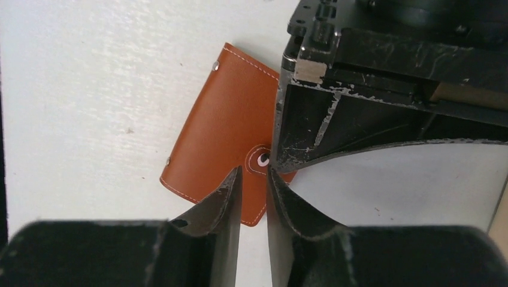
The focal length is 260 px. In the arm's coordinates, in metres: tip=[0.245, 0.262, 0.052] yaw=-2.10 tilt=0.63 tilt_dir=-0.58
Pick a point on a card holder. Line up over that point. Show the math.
Card holder: at (224, 139)
Going straight down, the gripper lands at: (252, 160)
Gap right in the picture ≈ -0.018 m
Gap up in the picture ≈ 0.015 m
Picture right, in the arm's axes = (cos(yaw), sin(yaw)) = (cos(-2.10), sin(-2.10)) = (-0.505, -0.863)
Picture up, in the arm's axes = (-sin(yaw), cos(yaw)) = (0.863, -0.505)
Move = gap right * picture right + gap up * picture up = -0.018 * (-0.505, -0.863) + 0.015 * (0.863, -0.505) = (0.022, 0.008) m
Target = tip + move = (0.245, 0.262) + (0.022, 0.008) = (0.267, 0.270) m
Length of the move = sqrt(0.022^2 + 0.008^2) = 0.023 m
Lined up to begin with (within 0.02 m)? 0.023 >= 0.02, so no
